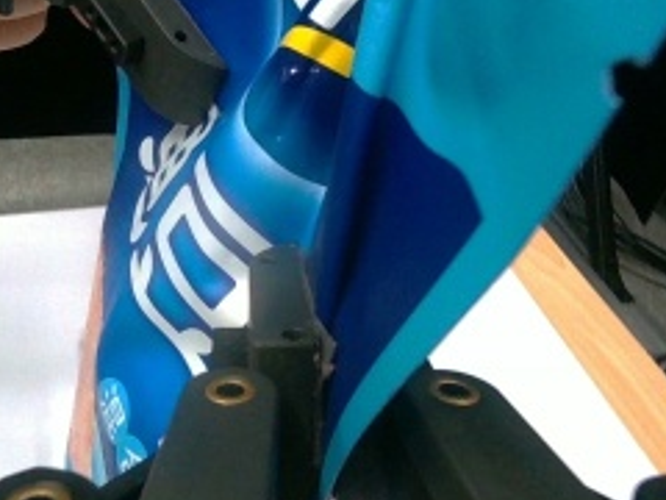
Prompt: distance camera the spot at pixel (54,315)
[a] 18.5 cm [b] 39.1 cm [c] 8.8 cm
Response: [b] 39.1 cm

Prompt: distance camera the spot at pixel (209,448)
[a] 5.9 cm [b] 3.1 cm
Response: [a] 5.9 cm

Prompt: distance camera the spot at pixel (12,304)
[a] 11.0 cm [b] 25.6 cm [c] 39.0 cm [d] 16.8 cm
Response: [c] 39.0 cm

